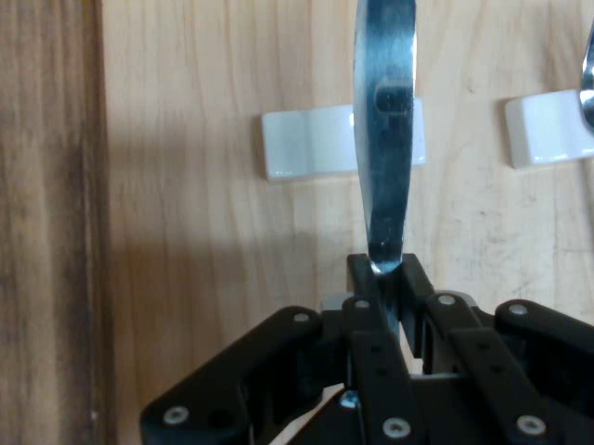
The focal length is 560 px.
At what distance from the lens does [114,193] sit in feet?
0.900

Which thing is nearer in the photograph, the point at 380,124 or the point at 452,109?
the point at 380,124

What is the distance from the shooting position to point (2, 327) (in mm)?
166

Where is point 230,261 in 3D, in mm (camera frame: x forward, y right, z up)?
(271, -32, -19)

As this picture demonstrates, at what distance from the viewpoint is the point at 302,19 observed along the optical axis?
0.272 meters

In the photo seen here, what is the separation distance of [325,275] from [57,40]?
0.155 metres

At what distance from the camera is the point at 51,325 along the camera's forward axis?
0.165m

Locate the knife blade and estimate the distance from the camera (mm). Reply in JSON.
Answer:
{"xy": [386, 120], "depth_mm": 158}

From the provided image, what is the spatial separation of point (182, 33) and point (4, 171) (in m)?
0.136

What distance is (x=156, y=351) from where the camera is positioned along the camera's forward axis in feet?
0.893

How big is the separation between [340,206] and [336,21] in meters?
0.089

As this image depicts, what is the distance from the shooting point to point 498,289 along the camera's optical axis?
0.871ft

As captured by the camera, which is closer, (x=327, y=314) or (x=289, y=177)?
(x=327, y=314)

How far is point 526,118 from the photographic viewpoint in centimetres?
25.0

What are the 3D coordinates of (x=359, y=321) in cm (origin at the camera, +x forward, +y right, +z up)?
(14.1, 1.6, -2.5)

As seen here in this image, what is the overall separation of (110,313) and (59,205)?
0.125ft

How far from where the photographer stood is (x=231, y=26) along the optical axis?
274 mm

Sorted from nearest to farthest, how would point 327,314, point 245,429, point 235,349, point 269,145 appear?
point 245,429 < point 235,349 < point 327,314 < point 269,145
